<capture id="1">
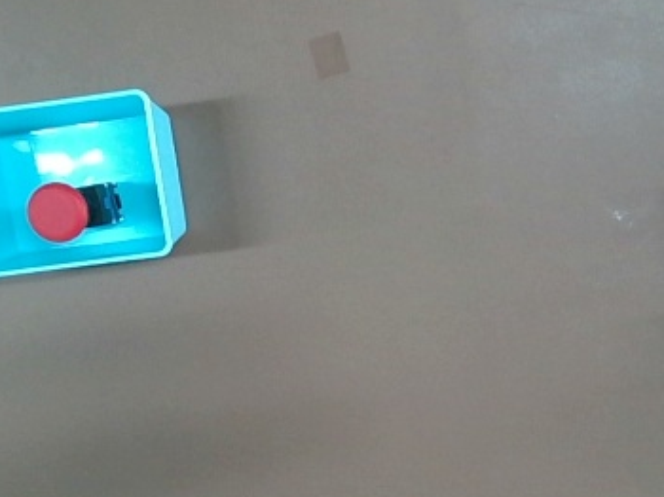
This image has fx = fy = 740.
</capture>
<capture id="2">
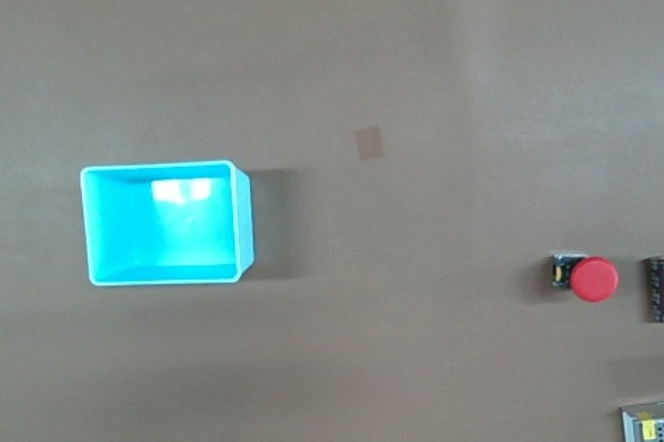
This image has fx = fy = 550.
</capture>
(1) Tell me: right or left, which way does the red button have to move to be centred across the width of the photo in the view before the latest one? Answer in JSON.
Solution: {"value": "right"}
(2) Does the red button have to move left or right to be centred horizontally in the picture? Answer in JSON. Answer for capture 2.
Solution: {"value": "left"}
